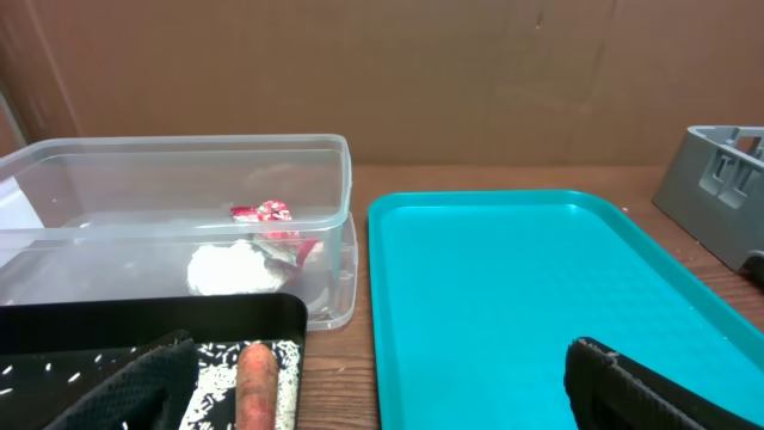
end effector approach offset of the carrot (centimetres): 11.1
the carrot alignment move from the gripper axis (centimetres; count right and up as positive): -8.1, -12.8
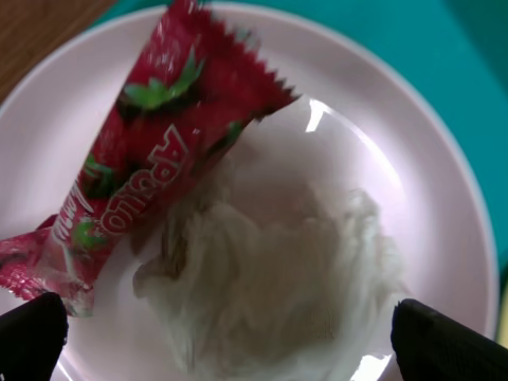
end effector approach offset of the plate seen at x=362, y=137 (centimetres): 4.4
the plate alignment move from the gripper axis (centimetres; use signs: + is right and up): +4.6, +3.7
